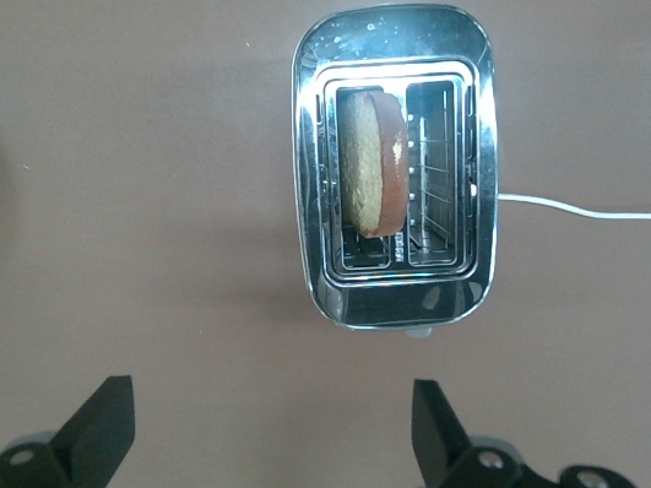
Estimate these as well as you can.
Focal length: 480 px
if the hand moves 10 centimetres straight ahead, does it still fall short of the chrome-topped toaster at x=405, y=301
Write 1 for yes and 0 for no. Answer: 1
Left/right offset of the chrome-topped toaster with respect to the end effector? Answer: 8.8 centimetres right.
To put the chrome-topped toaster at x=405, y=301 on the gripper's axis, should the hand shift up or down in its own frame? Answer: Down.
